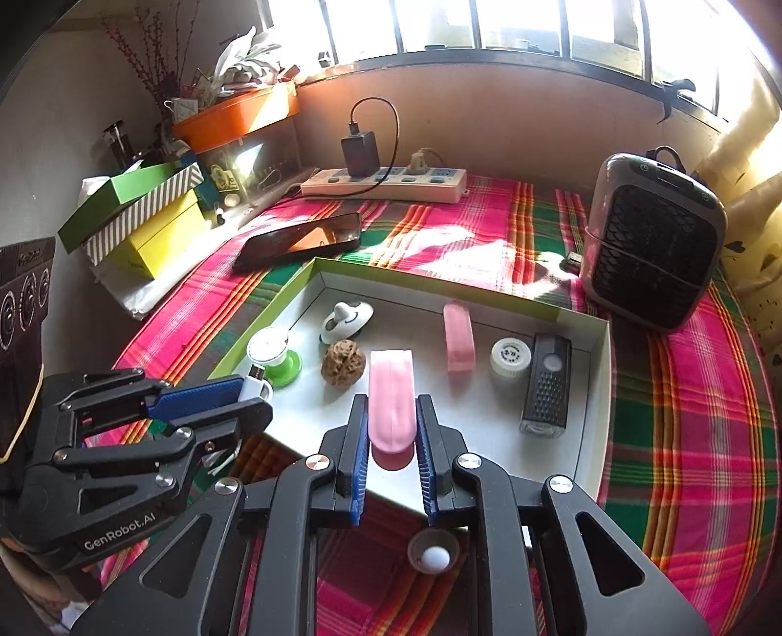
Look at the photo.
Give your best guess for how wide the pink case located at (x=392, y=389) is. Tell me briefly.
Answer:
17mm or so.
What is the true 3D distance from the small heater located at (x=639, y=274) to the walnut located at (x=343, y=367)? Tell me briefly.
Answer:
Around 229mm, point to point.
Pick the nearer of the walnut located at (x=343, y=367) and the pink case located at (x=392, y=389). Answer in a sentence.
Answer:
The pink case is closer.
